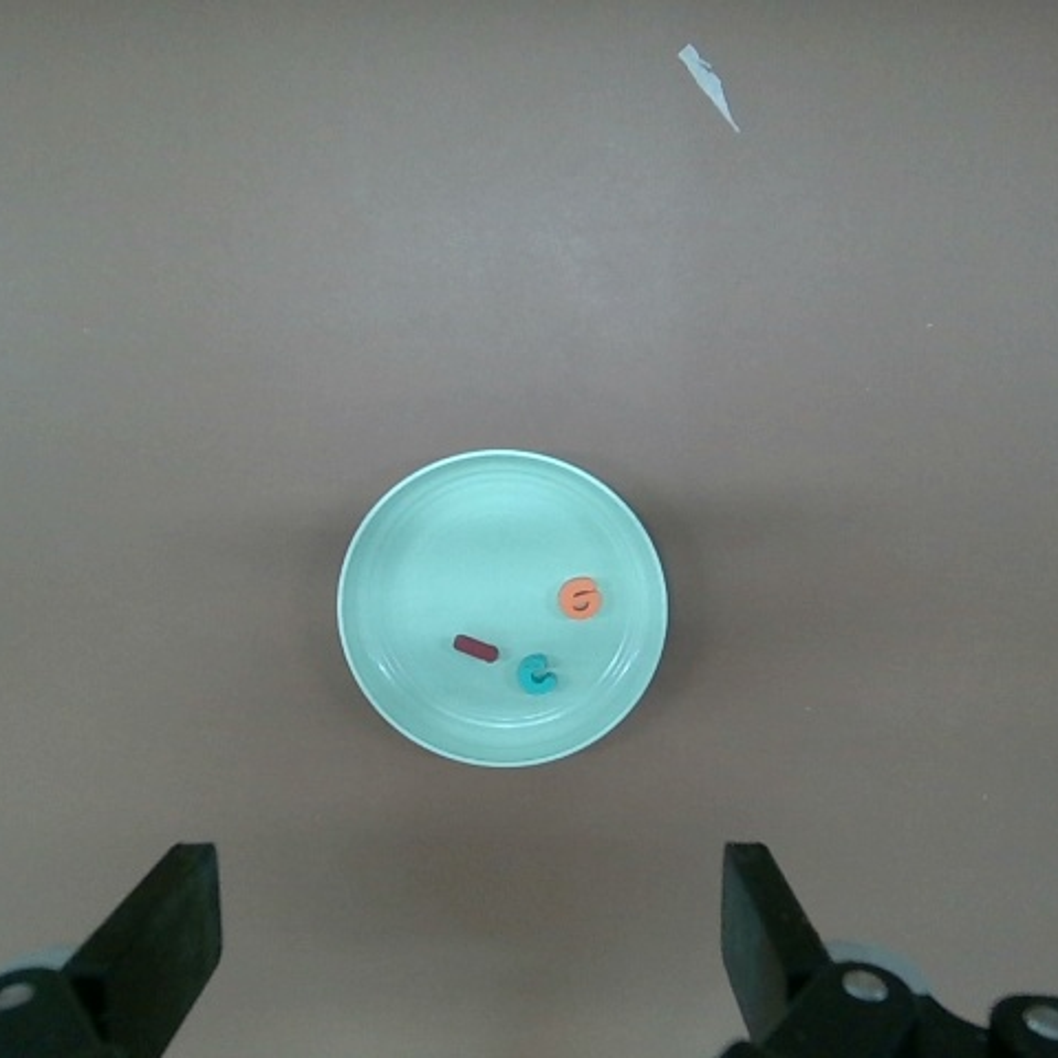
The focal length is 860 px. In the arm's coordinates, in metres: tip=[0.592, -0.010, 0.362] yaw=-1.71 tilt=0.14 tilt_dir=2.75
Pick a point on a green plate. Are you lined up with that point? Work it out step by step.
Green plate: at (452, 552)
Spot straight below the gripper: (531, 507)
Offset right in the image ≈ -0.049 m
Offset up in the image ≈ -0.027 m
Image right, in the arm's axes = (cos(yaw), sin(yaw)) = (cos(-1.71), sin(-1.71)) = (-0.139, -0.990)
Image up, in the arm's axes = (-sin(yaw), cos(yaw)) = (0.990, -0.139)
Move = offset right × image right + offset up × image up = -0.049 × (-0.139, -0.990) + (-0.027) × (0.990, -0.139) = (-0.020, 0.052) m
New position = tip + move = (0.592, -0.010) + (-0.020, 0.052) = (0.572, 0.042) m
Length of the move = √((-0.020)² + 0.052²) = 0.056 m
Lined up (within 0.02 m)? 0.056 ≥ 0.02, so no
